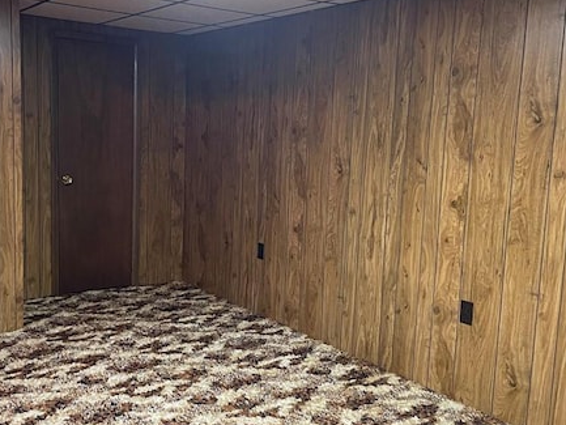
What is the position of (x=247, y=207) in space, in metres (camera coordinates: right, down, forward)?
(-0.26, -0.04, 4.86)

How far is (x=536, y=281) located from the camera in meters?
3.04

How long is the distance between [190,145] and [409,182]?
2444mm

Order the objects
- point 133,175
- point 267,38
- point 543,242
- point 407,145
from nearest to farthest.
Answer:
point 543,242, point 407,145, point 267,38, point 133,175

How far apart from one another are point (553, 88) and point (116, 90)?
3431 mm

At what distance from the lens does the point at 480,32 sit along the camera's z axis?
10.6 feet

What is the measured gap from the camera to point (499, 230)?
3187mm

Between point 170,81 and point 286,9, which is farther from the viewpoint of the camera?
point 170,81

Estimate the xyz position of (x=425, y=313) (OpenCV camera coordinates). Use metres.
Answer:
(0.76, 0.54, 3.57)

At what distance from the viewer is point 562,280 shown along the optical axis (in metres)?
2.94

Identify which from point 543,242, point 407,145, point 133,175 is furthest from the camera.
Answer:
point 133,175

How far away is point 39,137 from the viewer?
488 cm

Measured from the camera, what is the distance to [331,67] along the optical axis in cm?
406

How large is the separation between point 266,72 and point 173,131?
1297 mm

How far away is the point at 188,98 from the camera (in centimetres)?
554

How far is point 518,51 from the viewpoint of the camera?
3079 millimetres

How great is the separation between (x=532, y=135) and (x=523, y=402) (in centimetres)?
123

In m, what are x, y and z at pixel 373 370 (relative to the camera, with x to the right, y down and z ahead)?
(0.51, 0.90, 3.78)

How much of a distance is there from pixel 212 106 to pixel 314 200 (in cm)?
145

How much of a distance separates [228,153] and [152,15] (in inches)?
46.2

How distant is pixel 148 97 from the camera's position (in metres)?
5.42

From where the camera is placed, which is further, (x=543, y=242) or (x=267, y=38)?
(x=267, y=38)

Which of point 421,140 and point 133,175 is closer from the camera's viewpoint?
point 421,140
